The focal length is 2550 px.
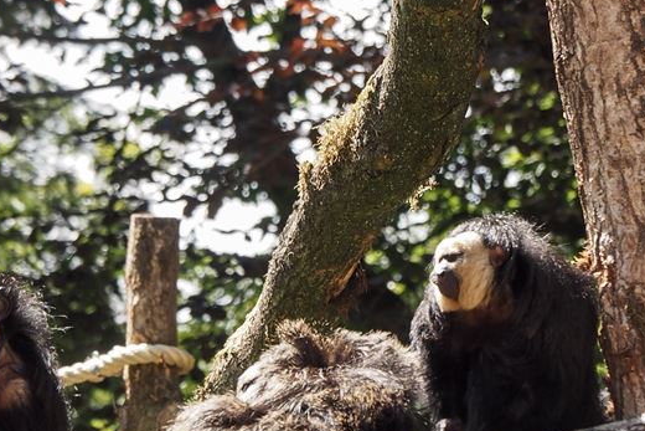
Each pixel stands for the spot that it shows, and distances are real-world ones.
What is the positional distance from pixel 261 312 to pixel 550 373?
1.94 metres

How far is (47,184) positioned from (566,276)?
13455mm

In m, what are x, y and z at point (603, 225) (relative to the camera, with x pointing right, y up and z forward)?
(1.18, -0.04, 10.72)

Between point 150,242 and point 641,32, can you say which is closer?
point 641,32

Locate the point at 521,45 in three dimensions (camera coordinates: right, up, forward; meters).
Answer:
(1.35, 1.15, 17.27)

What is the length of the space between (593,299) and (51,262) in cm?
1005

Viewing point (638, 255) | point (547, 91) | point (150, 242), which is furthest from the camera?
point (547, 91)

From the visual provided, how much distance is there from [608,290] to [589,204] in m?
0.38

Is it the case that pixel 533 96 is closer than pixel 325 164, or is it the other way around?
pixel 325 164

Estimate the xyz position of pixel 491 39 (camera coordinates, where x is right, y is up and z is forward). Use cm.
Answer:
(115, 119, 1728)

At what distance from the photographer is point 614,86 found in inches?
420

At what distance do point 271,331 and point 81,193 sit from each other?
43.8ft

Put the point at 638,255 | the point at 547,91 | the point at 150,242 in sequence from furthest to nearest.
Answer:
1. the point at 547,91
2. the point at 150,242
3. the point at 638,255

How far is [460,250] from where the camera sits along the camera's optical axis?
37.5 feet

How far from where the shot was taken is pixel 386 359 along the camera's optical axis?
10550mm

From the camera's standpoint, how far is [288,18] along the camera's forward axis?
19338 mm

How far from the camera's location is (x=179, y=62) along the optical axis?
18.4 meters

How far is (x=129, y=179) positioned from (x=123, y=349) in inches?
216

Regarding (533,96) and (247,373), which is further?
(533,96)

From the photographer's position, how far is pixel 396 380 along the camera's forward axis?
1021cm

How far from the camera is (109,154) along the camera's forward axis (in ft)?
70.7

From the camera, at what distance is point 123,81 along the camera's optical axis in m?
18.4

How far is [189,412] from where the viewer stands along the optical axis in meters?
9.87
